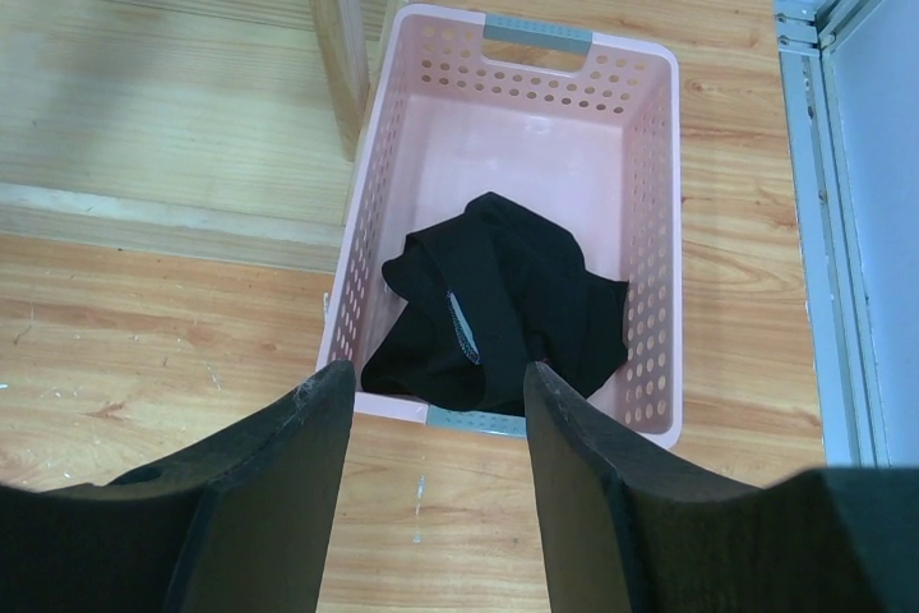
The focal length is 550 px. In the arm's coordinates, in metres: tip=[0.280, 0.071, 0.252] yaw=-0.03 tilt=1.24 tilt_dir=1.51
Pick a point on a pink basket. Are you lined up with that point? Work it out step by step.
Pink basket: at (546, 137)
Spot straight below the gripper: (424, 460)
Error right in the image ≈ 0.096 m
Error up in the image ≈ 0.265 m
Image right, in the arm's axes = (cos(yaw), sin(yaw)) = (cos(-0.03), sin(-0.03)) = (1.000, -0.030)
Image up, in the arm's axes = (-sin(yaw), cos(yaw)) = (0.030, 1.000)
Move = error right * image right + error up * image up = 0.096 * (1.000, -0.030) + 0.265 * (0.030, 1.000) = (0.104, 0.262) m
New position = tip + move = (0.280, 0.071) + (0.104, 0.262) = (0.384, 0.333) m
Distance to move = sqrt(0.104^2 + 0.262^2) = 0.282 m
Lined up (within 0.02 m)? 0.282 >= 0.02, so no
